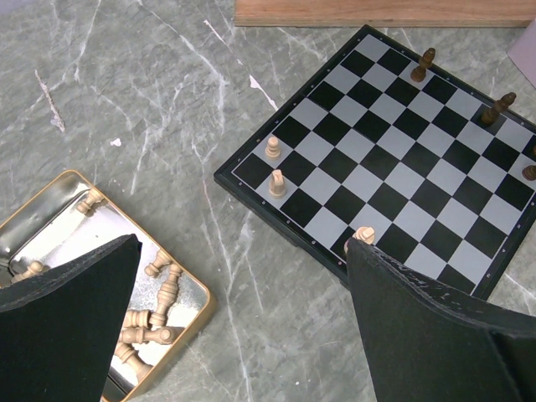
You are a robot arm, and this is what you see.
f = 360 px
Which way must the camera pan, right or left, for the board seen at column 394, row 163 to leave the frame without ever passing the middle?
left
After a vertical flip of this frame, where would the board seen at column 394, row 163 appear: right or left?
right
